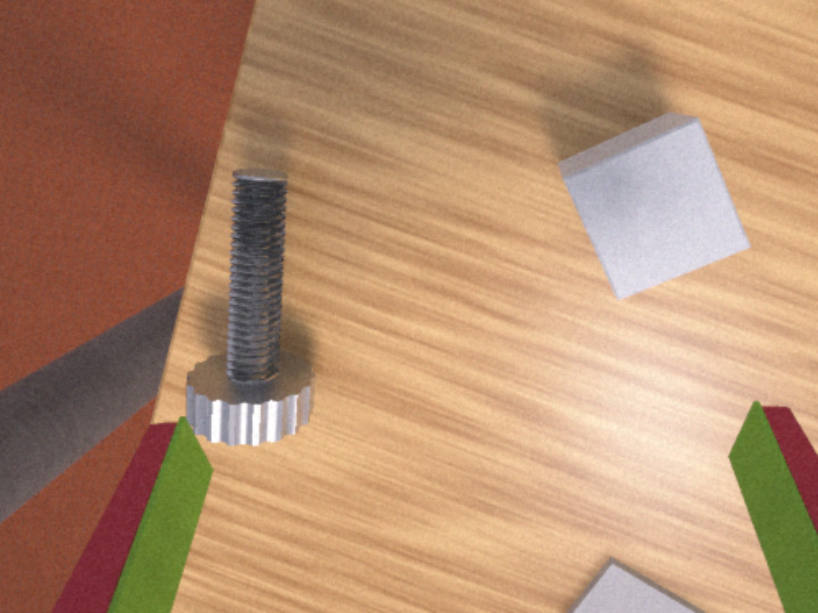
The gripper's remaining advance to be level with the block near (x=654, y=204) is 6 cm.
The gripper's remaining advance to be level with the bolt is 6 cm.
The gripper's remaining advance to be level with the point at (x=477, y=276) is 9 cm.
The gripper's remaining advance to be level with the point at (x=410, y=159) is 11 cm.
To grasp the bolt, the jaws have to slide left.
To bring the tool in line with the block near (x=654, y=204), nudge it right.
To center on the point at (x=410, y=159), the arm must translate left.
